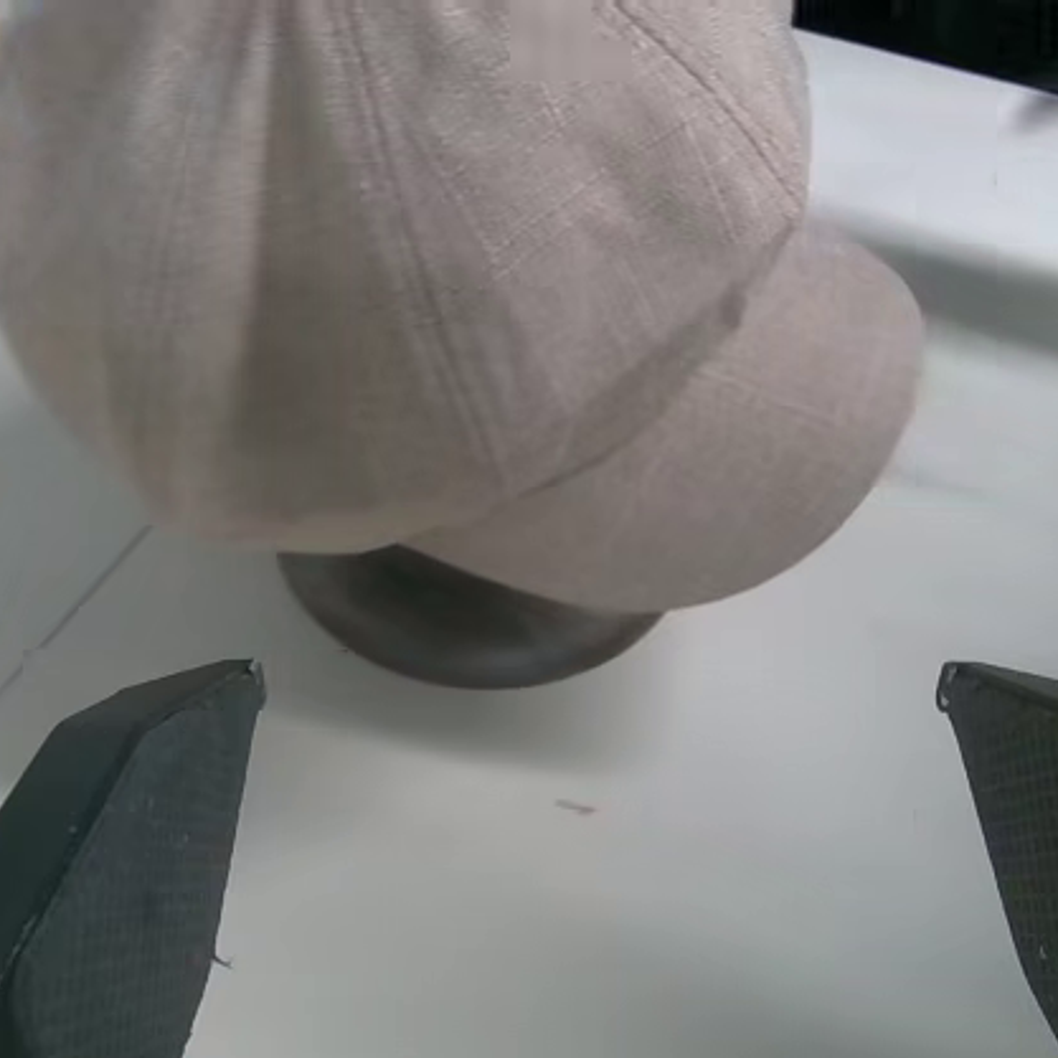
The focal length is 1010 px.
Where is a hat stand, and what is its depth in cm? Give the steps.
Pixel: (404, 610)
Edges: (286, 581), (603, 664)
Apparent span = √((603 − 286)² + (664 − 581)²) = 328 px
Physical span ≈ 11.8 cm
Distance from the camera = focal length × physical span / apparent span = 1010 × 11.8 / 328 = 36.3 cm
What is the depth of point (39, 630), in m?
0.350
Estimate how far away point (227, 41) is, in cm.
14.3
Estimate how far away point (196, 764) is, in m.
0.084
